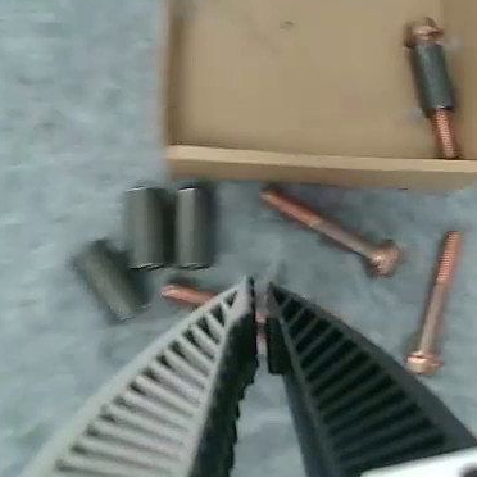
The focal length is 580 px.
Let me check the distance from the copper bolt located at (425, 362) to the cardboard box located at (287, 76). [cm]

Somewhere around 15 centimetres.

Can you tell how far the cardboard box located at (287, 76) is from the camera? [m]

It's 0.28 metres away.

